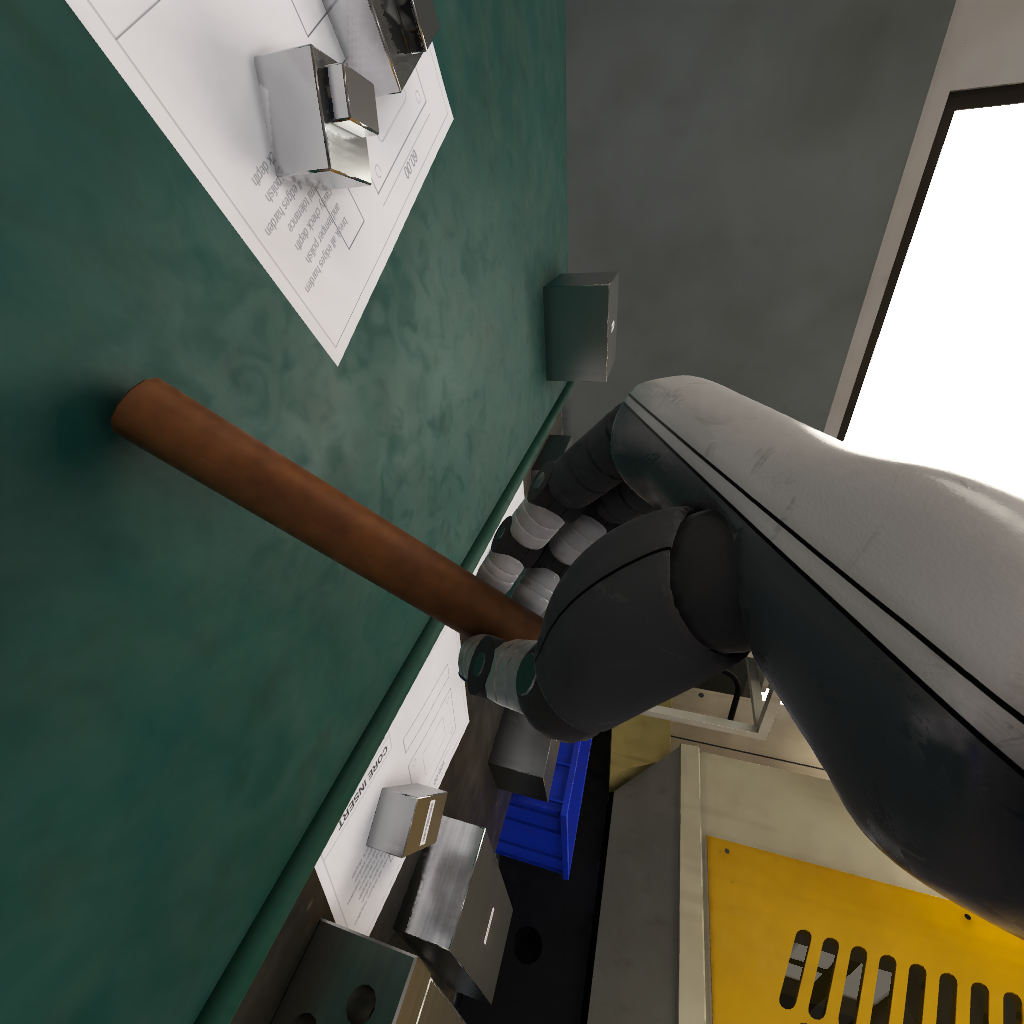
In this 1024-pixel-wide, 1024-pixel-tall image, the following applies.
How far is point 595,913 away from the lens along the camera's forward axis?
155.0cm

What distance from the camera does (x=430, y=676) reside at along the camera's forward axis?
0.56 metres

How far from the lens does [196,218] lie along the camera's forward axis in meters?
0.22

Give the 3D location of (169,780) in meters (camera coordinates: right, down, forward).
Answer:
(-0.166, 0.130, 0.230)

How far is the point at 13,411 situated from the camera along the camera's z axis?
0.530ft

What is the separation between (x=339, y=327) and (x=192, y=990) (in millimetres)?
388

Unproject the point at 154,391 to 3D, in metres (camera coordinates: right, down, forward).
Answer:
(-0.138, -0.046, 0.184)

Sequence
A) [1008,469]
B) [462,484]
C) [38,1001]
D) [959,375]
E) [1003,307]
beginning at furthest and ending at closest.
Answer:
[1008,469], [959,375], [1003,307], [462,484], [38,1001]

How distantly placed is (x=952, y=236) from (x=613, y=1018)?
240.8 centimetres

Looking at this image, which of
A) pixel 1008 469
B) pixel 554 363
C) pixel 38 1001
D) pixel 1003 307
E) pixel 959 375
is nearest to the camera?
pixel 38 1001

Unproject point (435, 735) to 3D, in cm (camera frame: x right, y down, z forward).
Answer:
(-9.5, 27.8, 59.2)

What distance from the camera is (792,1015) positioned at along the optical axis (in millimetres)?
1123

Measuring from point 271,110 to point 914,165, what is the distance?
1842 mm

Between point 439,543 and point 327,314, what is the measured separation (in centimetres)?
25.7

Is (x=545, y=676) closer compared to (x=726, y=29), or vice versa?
(x=545, y=676)

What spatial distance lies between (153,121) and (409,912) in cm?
70.3

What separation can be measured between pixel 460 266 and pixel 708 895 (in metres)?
1.67

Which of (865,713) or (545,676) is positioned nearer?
(865,713)

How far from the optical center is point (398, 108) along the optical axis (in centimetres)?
35.6

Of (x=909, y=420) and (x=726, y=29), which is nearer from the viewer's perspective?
(x=726, y=29)

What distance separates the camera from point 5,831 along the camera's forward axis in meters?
0.17

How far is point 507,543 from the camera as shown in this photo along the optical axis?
23.1 centimetres

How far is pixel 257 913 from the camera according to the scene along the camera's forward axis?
297mm
